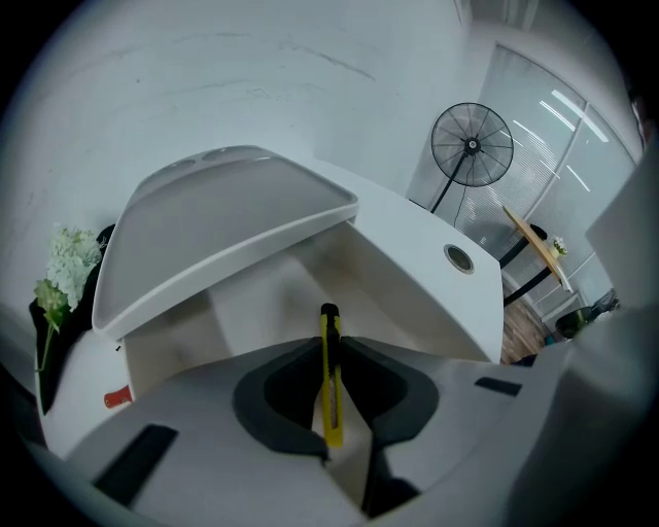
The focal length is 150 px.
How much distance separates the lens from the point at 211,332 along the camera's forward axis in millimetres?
101

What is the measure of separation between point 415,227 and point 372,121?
60.8cm

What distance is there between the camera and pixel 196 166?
0.455 feet

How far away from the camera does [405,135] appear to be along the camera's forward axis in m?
0.779

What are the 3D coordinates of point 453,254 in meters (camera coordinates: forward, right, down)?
(0.237, 0.225, -0.015)

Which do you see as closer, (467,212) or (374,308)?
(374,308)

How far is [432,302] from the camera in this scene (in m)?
0.098

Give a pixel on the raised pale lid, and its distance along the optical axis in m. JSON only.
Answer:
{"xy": [226, 220], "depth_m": 0.086}

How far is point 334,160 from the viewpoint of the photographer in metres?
0.536

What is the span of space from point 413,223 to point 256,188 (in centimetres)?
27.7

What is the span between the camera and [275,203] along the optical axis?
0.346 feet

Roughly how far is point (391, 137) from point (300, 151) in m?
0.648

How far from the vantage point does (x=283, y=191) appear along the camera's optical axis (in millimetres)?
118

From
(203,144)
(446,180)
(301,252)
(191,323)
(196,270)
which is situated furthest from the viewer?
(446,180)

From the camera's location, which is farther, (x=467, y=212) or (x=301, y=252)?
(x=467, y=212)

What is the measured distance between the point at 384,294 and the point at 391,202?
26.5cm

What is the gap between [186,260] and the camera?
0.200ft

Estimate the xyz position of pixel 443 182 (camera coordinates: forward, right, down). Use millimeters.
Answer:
(1380, 1267, -895)
